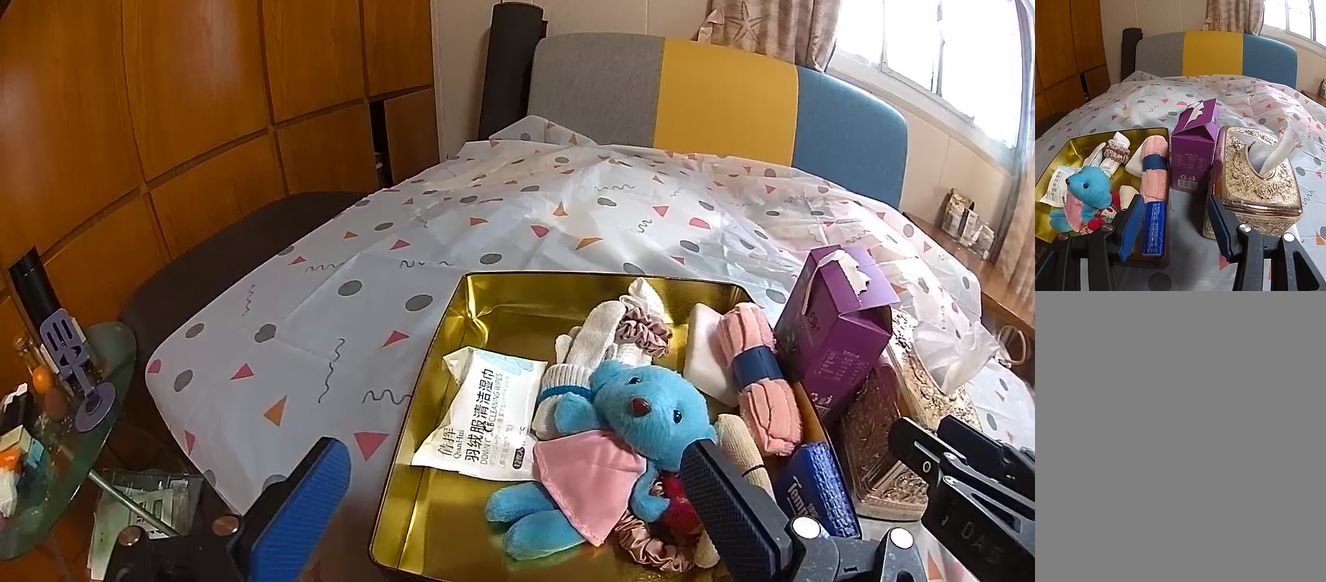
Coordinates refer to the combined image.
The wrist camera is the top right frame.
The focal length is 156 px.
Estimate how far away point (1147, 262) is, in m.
0.145
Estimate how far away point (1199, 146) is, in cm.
20.6
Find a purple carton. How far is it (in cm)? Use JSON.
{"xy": [1194, 153], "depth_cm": 21.7}
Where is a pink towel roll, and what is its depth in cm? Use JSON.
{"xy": [1153, 166], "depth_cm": 25.6}
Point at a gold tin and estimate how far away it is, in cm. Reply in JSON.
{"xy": [1067, 158], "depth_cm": 34.6}
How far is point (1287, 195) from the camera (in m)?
0.143
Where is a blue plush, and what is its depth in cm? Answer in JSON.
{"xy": [1090, 189], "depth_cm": 20.1}
